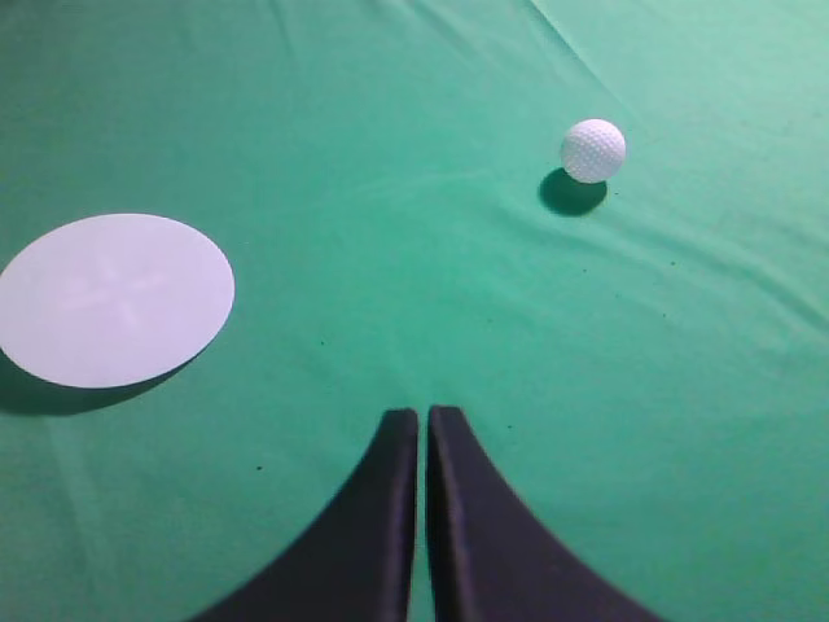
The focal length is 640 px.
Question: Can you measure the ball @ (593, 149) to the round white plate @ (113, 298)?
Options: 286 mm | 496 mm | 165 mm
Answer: 286 mm

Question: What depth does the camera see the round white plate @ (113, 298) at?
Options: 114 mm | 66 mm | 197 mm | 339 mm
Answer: 339 mm

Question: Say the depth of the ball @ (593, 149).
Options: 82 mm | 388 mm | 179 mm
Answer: 388 mm

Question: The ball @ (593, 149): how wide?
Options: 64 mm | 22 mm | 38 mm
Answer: 38 mm

